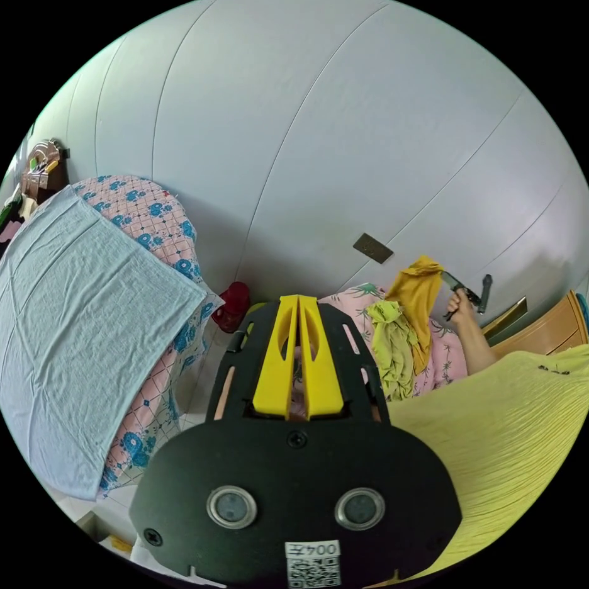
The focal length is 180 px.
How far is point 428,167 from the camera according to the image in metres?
0.423

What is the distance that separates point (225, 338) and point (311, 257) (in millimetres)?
1009

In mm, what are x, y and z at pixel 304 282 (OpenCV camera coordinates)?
(57, -68, 1035)

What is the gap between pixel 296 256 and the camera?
0.897 metres

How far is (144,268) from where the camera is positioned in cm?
43.1

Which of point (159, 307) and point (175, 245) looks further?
point (175, 245)

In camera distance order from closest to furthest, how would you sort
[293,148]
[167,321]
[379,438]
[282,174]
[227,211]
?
[379,438] < [167,321] < [293,148] < [282,174] < [227,211]

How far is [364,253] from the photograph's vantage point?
2.572ft

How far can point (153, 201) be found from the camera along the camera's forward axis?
0.589 meters

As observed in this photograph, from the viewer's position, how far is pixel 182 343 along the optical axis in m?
0.392

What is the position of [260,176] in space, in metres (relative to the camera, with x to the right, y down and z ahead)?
(-0.134, -0.469, 0.613)

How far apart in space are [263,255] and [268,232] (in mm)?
153

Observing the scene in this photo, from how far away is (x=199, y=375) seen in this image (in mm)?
1156

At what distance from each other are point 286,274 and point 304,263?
0.470 ft

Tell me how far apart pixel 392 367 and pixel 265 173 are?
1004mm

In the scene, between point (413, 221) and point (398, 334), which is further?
point (398, 334)

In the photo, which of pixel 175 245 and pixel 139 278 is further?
pixel 175 245

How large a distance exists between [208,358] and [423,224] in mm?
1596

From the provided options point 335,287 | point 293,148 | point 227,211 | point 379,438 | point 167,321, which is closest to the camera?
point 379,438

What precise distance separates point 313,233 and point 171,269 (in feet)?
1.925

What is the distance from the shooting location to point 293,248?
33.81 inches

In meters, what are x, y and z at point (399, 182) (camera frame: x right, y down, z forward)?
(0.380, -0.411, 0.504)

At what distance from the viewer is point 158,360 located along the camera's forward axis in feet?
1.083
